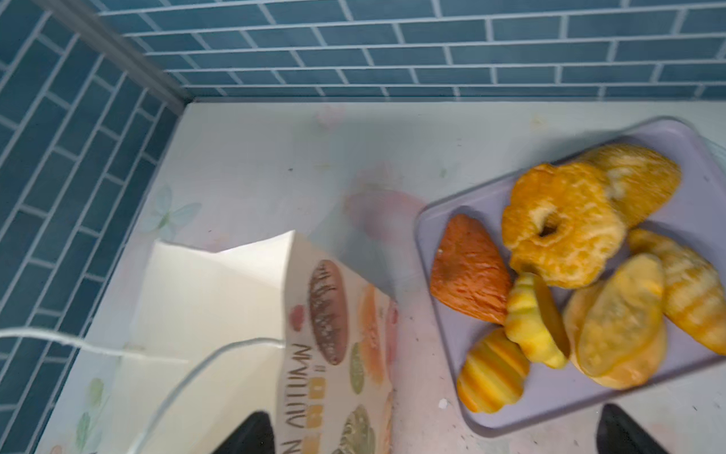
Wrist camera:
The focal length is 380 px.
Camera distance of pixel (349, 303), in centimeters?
About 35.2 centimeters.
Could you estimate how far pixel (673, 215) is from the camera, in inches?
About 16.1 inches.
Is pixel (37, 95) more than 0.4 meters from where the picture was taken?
Yes.
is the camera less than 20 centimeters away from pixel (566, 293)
No.
